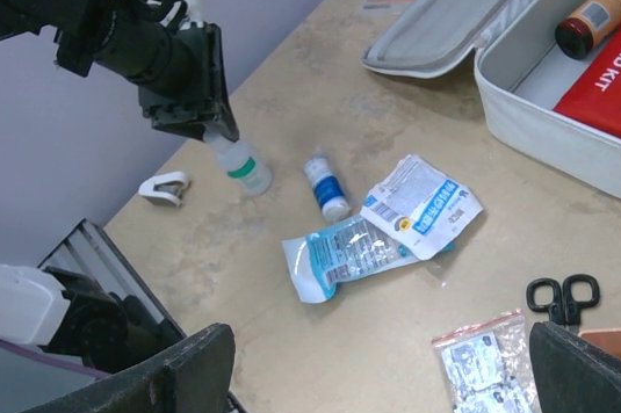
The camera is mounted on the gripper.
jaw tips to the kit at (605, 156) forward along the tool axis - 274 millimeters
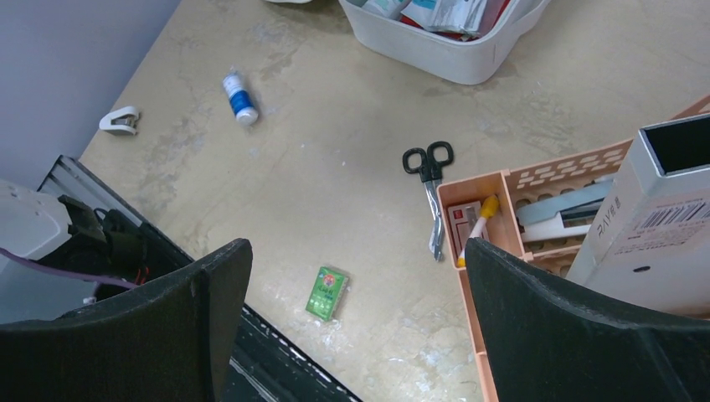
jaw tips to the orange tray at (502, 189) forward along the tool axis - 150 millimeters
